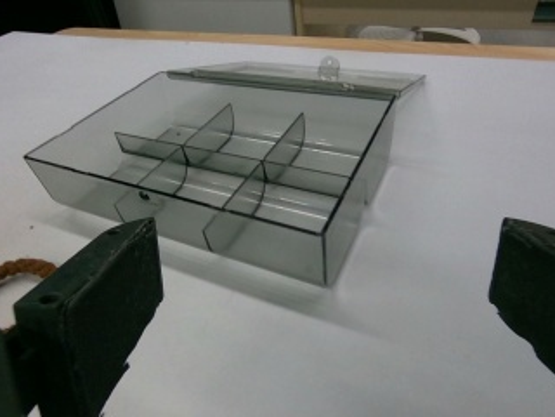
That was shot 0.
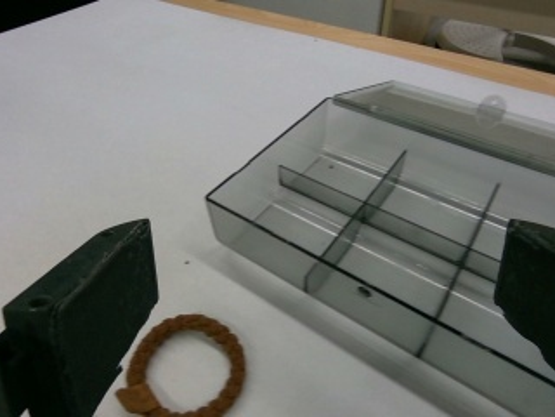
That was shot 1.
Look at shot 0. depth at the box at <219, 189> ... 9 inches.
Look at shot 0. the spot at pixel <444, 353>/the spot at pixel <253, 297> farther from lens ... The spot at pixel <253, 297>.
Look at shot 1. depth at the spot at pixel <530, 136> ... 11 inches.
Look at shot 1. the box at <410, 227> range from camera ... 8 inches.
